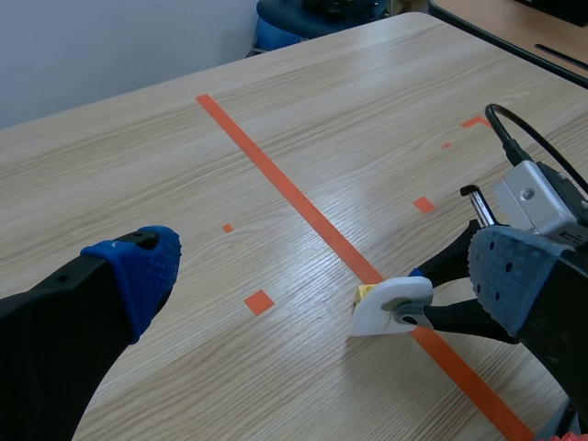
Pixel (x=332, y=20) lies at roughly 1424 millimeters from the camera.
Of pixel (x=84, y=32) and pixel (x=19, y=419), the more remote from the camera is pixel (x=84, y=32).
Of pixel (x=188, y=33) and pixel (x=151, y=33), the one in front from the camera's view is pixel (x=151, y=33).
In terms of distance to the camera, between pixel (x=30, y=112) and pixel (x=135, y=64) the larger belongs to pixel (x=135, y=64).
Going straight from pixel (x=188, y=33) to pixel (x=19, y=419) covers 1434 millimeters.
